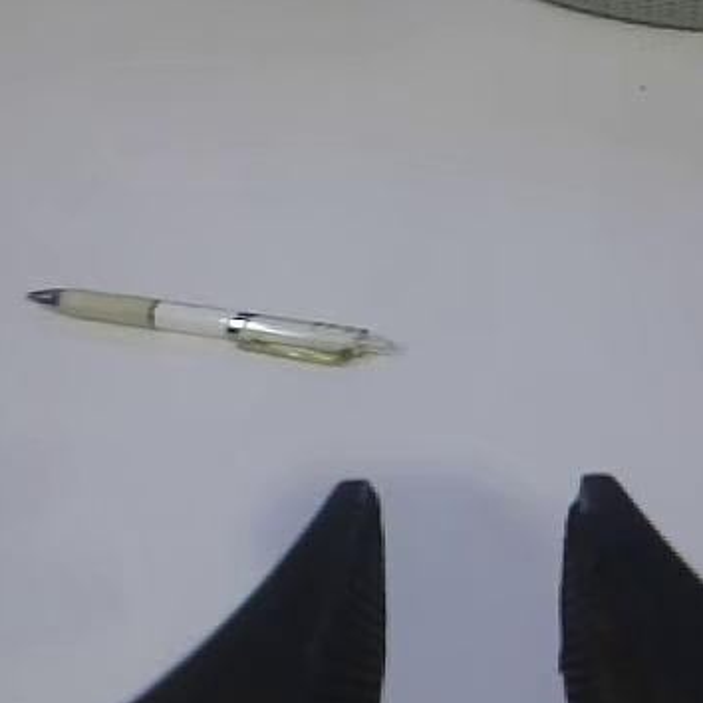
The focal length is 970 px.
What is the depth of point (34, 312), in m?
0.395
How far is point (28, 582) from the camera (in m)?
0.336
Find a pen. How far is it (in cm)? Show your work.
Location: (209, 322)
Edges: (33, 303), (391, 352)
Span in pixels = √((391 − 33)² + (352 − 303)²) = 361 px
Actual span ≈ 15.0 cm
Depth = focal length × actual span / span in pixels = 970 × 15.0 / 361 = 40.3 cm
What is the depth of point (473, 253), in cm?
39.7
